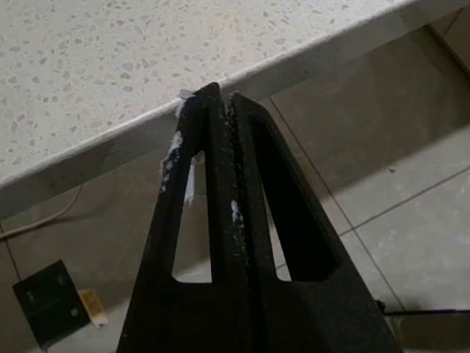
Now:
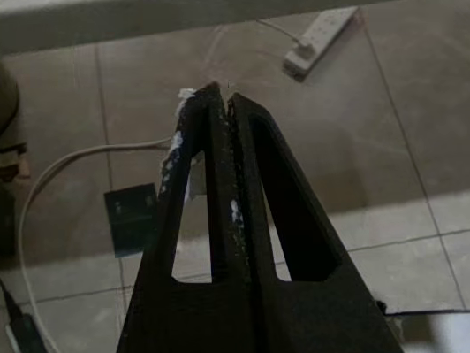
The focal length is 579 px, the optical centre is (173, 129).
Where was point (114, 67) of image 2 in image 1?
out of view
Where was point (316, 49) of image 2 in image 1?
hidden
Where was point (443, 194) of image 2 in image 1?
[347, 186]
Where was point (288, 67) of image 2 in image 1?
hidden
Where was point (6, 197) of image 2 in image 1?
out of view
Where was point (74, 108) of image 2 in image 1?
out of view
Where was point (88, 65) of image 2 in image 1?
out of view
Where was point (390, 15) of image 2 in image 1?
hidden
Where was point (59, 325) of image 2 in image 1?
out of view
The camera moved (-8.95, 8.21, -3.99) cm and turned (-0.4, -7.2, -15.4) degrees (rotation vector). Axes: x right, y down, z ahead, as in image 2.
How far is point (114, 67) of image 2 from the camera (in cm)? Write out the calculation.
Match in image 1: out of view, so can't triangulate
Estimated depth ≈ 125.3 cm
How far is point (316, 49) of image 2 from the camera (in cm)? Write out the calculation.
Match in image 1: hidden, so can't triangulate
Estimated depth ≈ 122.4 cm
